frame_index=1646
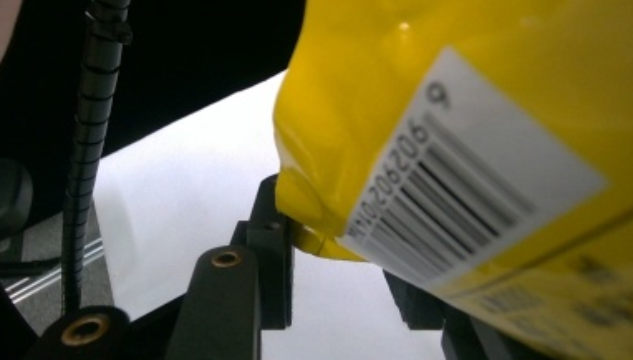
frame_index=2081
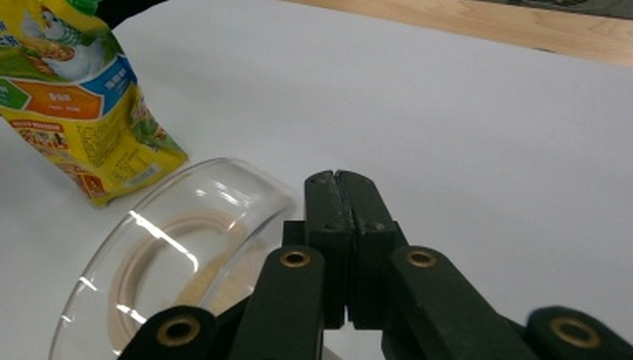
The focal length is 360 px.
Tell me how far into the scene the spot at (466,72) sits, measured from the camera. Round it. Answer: Its depth is about 32 centimeters.
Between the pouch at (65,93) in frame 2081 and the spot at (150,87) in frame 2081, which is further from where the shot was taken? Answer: The spot at (150,87) in frame 2081, it's more distant.
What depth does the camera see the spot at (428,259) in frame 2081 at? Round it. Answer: That's 7 centimeters.
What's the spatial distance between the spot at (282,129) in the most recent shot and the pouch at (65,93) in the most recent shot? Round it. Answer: Close to 17 centimeters.
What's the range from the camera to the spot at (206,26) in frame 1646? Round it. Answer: Roughly 86 centimeters.
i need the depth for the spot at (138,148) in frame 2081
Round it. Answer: It's 30 centimeters away.
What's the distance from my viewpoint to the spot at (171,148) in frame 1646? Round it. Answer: Looks like 36 centimeters.
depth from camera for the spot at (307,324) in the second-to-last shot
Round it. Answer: Roughly 22 centimeters.
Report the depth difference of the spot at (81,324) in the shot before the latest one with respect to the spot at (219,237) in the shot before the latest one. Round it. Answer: Close to -22 centimeters.
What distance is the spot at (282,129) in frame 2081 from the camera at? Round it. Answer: Depth: 34 centimeters.
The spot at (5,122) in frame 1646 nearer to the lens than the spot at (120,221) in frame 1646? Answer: No
